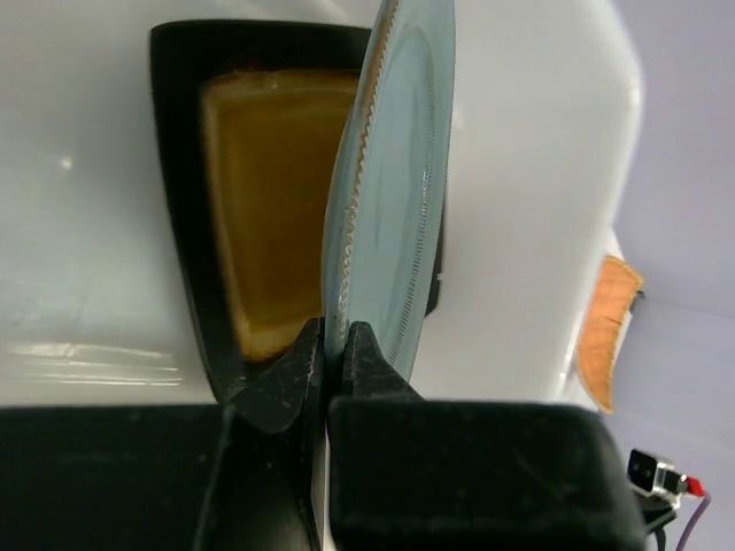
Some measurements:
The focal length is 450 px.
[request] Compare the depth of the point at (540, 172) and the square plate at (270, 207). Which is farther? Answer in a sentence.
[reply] The point at (540, 172) is deeper.
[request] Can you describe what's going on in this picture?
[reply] A dark gripper is holding a pale blue, translucent round plate or lid by its edge, tilted nearly side-on to the camera. Behind it, a squarish dish with a black rim and a brown middle rests in a glossy white basin or tub. Beyond the basin on the right is a pale lavender-grey surface with an orange-brown object and a small device with a cable.
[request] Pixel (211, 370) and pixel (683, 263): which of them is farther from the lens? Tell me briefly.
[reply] Pixel (683, 263), I'd say.
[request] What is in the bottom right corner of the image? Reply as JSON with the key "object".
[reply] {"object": "small black and silver device with a red connector and a purple cable"}
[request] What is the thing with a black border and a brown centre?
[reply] A squarish plate or dish
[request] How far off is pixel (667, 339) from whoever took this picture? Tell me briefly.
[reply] Roughly 34.9 inches from the viewpoint.
